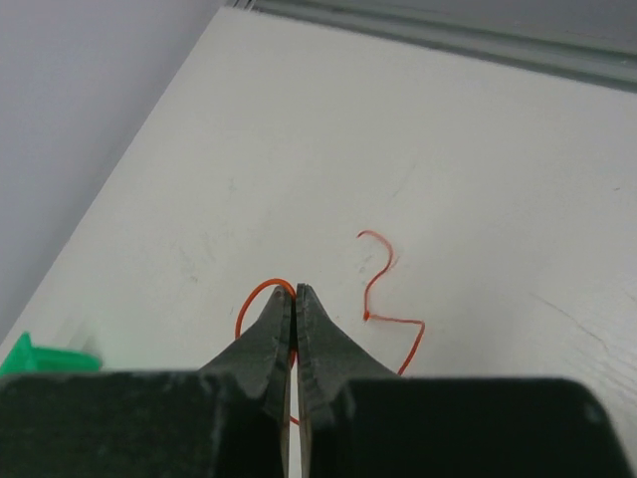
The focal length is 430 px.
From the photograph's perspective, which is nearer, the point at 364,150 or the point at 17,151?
the point at 364,150

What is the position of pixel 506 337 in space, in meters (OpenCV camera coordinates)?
(0.111, 0.058, 0.259)

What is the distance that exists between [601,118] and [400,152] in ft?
0.438

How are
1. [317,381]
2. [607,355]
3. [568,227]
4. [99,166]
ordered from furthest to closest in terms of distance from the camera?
[99,166], [568,227], [607,355], [317,381]

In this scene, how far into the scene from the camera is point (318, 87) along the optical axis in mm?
433

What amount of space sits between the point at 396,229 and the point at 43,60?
1.605 feet

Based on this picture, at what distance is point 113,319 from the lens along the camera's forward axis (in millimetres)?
482

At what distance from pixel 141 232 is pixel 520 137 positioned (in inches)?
16.47

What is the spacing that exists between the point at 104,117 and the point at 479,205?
520 millimetres

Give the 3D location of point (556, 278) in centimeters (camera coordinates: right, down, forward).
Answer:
(13.9, 2.3, 25.6)

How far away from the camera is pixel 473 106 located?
12.91 inches

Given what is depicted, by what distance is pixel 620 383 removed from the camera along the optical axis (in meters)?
0.223

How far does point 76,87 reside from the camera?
547mm

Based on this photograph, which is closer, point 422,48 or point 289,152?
point 422,48

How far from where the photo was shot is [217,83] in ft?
1.773

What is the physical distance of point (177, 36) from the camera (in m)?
0.597

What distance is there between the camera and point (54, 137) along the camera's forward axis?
1.830 ft
